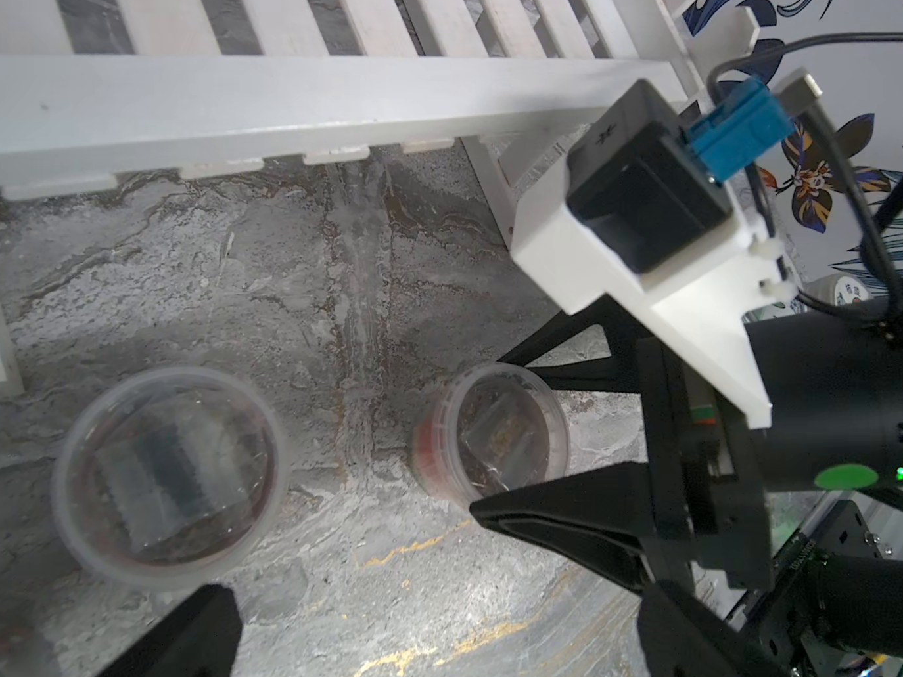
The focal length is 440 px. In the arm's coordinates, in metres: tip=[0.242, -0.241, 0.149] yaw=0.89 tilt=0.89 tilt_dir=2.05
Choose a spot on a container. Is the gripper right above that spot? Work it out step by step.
Container: at (171, 465)
Going straight down, the gripper lands at: (315, 559)
Offset right in the image ≈ -0.062 m
Offset up in the image ≈ 0.034 m
Image right, in the arm's axes = (cos(yaw), sin(yaw)) = (cos(0.89), sin(0.89)) = (0.629, 0.777)
Image up, in the arm's axes = (-sin(yaw), cos(yaw)) = (-0.777, 0.629)
Move = offset right × image right + offset up × image up = -0.062 × (0.629, 0.777) + 0.034 × (-0.777, 0.629) = (-0.065, -0.027) m
Goal = tip + move = (0.242, -0.241) + (-0.065, -0.027) = (0.177, -0.268) m
Distance to move = √((-0.065)² + (-0.027)²) = 0.070 m
Lined up (within 0.02 m)? 0.070 ≥ 0.02, so no
